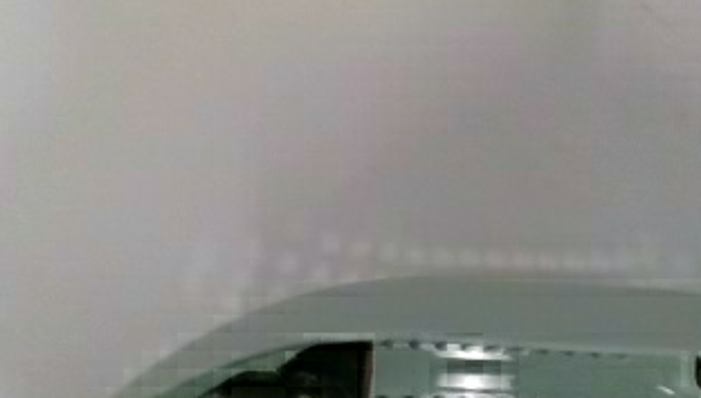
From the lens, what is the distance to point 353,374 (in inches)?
5.10

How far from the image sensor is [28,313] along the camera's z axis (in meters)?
0.214

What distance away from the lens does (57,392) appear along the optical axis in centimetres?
21.2

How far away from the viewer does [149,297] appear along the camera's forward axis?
21.1 cm

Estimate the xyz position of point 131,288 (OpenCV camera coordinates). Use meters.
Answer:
(-0.065, 0.027, 0.211)

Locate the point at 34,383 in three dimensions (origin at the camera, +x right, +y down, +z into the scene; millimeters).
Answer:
(-94, 55, 212)

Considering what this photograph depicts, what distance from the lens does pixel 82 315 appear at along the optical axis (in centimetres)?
21.2

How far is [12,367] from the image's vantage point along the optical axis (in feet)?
0.698

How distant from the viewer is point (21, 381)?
212mm

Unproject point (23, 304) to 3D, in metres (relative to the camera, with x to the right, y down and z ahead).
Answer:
(-0.098, 0.032, 0.214)

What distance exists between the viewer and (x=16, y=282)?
21.5cm

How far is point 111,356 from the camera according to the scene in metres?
0.211

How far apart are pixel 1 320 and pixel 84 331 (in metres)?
0.025
